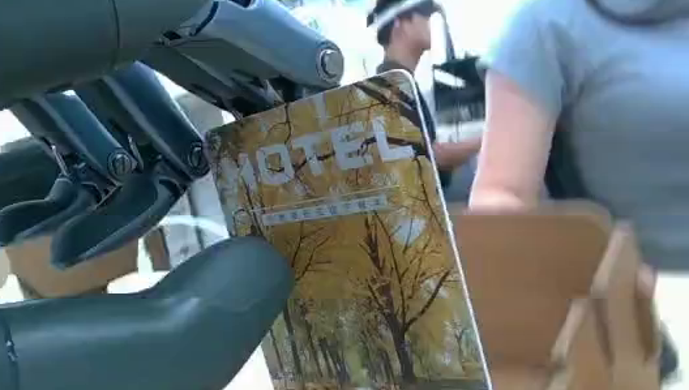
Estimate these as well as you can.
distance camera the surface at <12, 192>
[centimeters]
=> 60.9 cm
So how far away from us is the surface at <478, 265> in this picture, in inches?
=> 8.3 in
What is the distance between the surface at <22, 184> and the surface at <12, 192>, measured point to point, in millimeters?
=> 15 mm
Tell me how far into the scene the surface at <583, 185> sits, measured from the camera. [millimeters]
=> 661 mm
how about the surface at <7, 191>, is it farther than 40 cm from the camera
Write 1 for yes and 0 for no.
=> 1
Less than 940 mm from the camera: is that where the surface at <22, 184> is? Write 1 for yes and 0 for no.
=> 1
